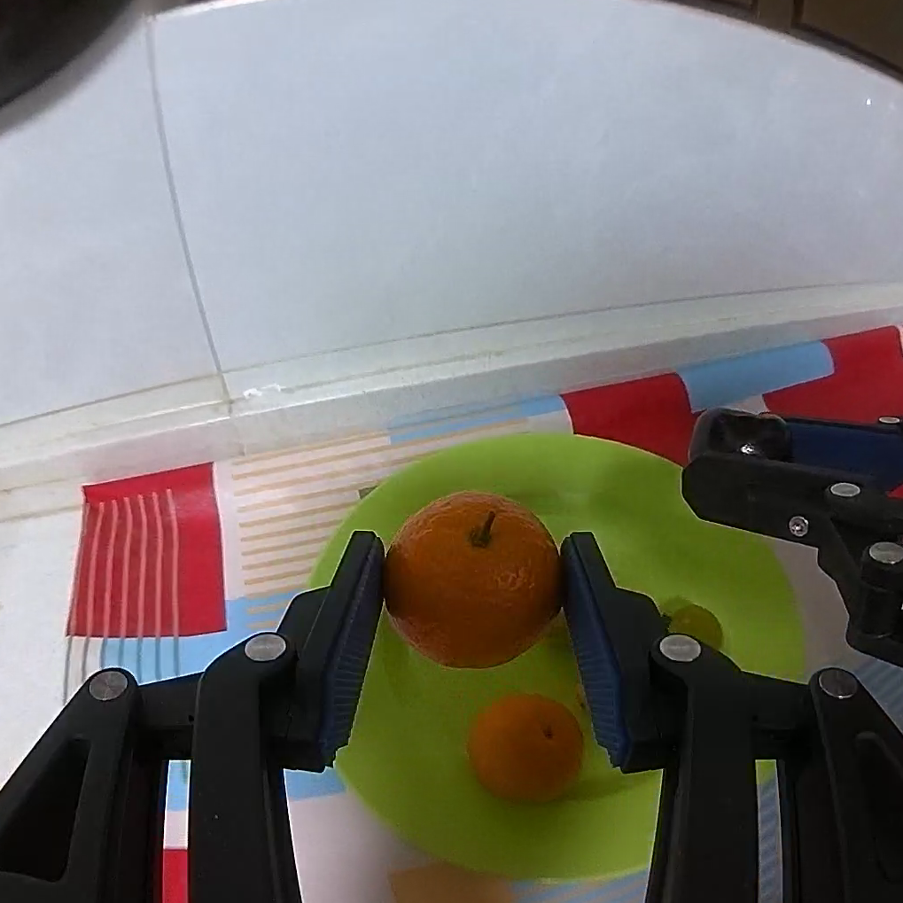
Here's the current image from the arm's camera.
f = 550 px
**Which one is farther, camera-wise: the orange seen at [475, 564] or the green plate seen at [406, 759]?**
The green plate

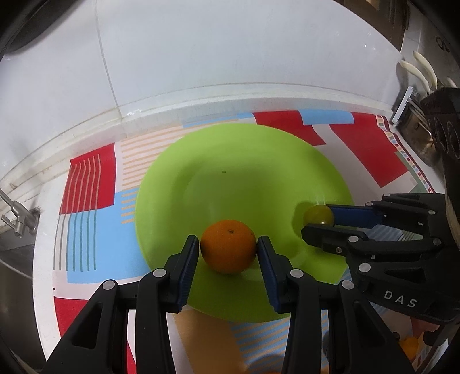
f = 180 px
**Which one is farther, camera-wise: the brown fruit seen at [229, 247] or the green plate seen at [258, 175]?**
The green plate

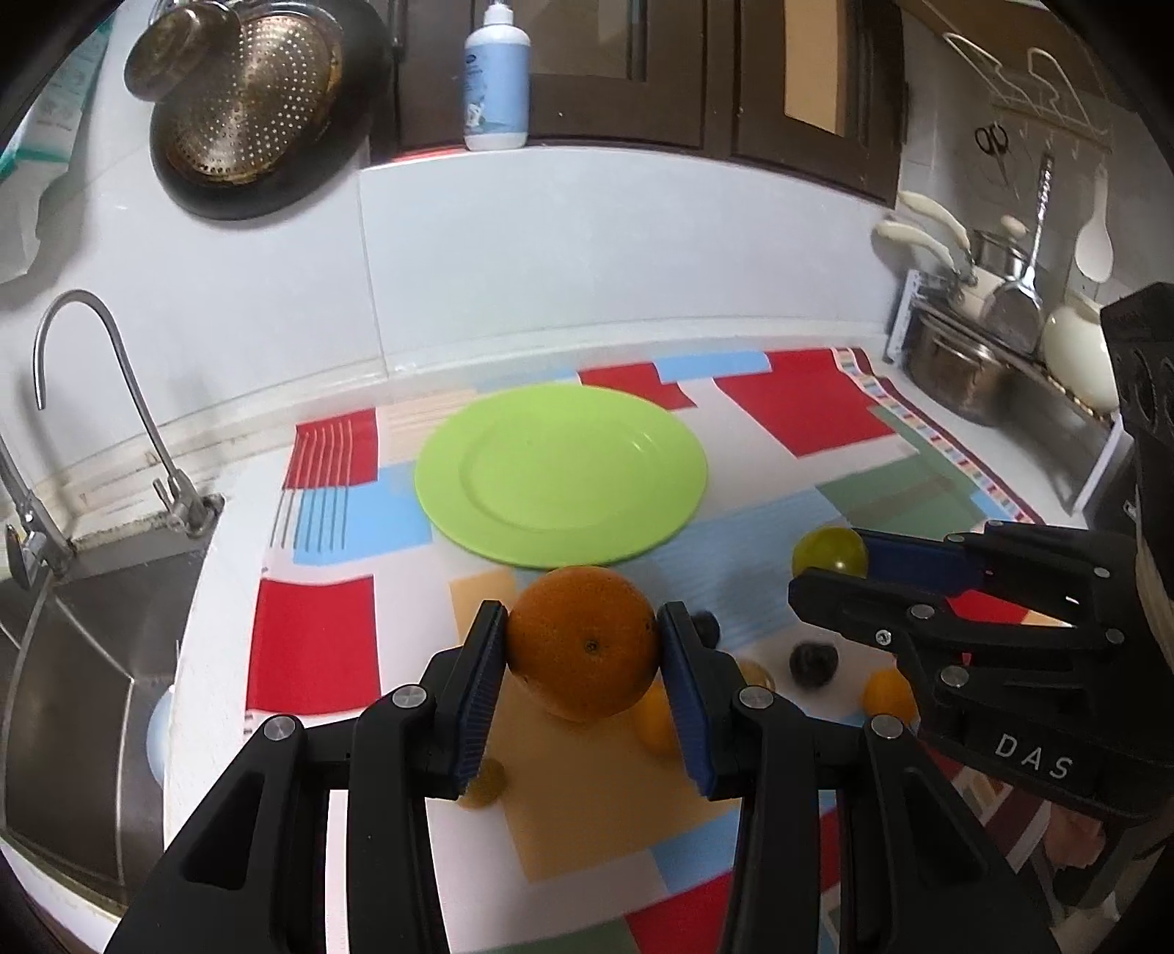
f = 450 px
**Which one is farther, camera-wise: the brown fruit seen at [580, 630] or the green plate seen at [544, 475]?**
The green plate

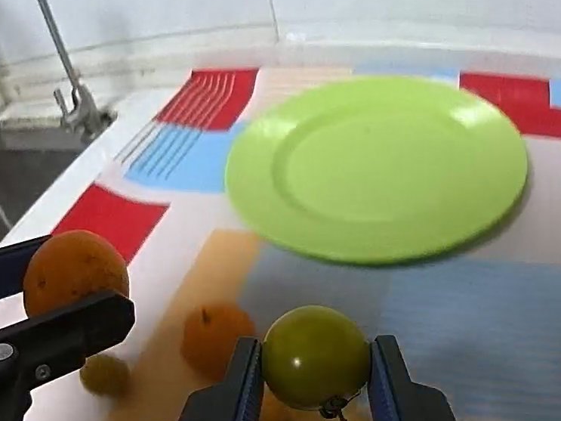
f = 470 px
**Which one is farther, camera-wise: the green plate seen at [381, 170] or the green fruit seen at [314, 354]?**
The green plate

